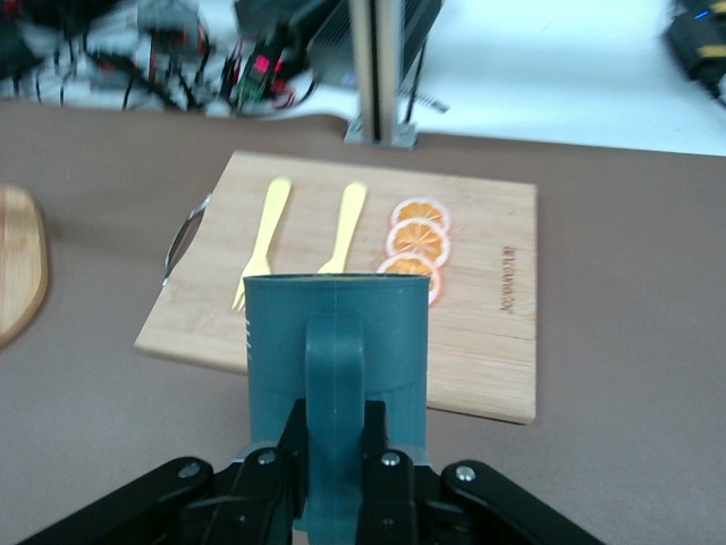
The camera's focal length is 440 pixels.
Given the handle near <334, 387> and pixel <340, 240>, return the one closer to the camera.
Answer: The handle near <334, 387>
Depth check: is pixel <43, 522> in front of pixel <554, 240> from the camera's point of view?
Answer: Yes
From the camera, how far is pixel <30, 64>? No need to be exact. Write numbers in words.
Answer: Twenty-six inches
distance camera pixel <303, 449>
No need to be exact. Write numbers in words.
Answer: Five inches
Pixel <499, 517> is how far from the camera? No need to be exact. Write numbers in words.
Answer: Four inches
